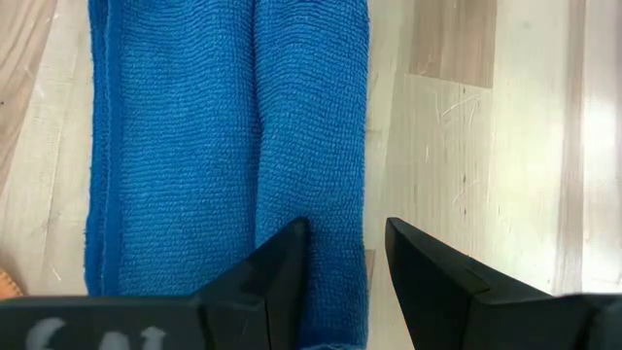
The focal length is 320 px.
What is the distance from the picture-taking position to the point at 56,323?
1.40 inches

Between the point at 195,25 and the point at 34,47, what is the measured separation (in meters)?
0.05

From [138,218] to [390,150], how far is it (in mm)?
92

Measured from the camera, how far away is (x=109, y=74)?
10.5 centimetres

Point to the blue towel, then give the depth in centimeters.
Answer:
(330, 194), 10.2 centimeters

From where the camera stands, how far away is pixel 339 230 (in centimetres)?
10.1

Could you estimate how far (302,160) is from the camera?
4.01 inches

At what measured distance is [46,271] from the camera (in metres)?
0.10

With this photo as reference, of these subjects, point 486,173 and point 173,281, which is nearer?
point 173,281

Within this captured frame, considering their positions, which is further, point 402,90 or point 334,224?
point 402,90

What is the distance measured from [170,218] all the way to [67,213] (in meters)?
0.04

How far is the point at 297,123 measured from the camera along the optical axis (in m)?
0.10

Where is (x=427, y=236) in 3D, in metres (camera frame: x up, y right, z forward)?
(-0.016, 0.032, 0.088)

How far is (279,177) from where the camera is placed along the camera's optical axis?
0.333 ft

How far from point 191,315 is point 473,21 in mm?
150

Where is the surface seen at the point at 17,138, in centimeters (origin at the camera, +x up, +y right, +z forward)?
(1.3, -9.8, 10.3)

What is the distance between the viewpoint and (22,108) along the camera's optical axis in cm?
10.4
